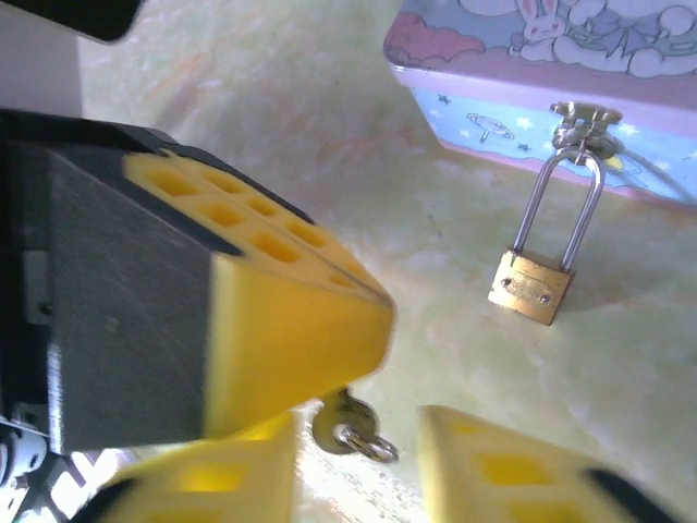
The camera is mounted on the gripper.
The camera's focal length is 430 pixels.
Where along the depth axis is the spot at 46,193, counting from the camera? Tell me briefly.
I'd say 0.071 m.
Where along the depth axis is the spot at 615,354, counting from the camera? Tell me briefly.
I'd say 0.176 m.
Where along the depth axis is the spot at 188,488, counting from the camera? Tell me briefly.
I'd say 0.067 m.
